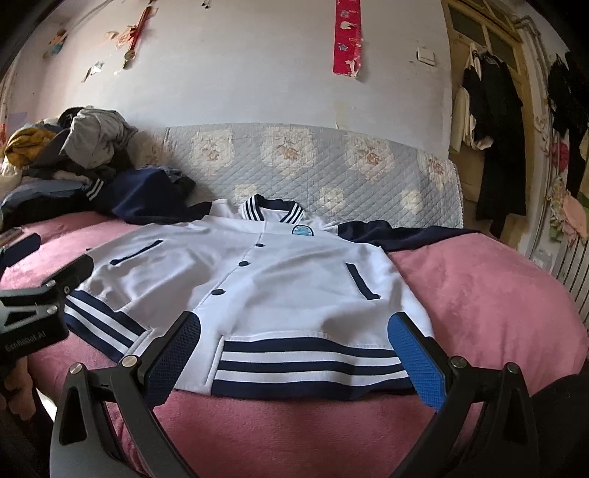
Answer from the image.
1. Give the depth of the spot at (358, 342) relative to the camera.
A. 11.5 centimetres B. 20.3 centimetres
B. 20.3 centimetres
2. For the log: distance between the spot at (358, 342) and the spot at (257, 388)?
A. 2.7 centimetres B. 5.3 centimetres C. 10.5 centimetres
C. 10.5 centimetres
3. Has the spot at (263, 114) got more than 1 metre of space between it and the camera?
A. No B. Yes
A. No
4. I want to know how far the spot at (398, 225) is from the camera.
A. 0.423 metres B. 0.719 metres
B. 0.719 metres
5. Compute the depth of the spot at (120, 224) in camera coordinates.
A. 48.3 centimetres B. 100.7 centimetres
A. 48.3 centimetres
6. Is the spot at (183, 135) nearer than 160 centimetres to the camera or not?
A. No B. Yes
B. Yes
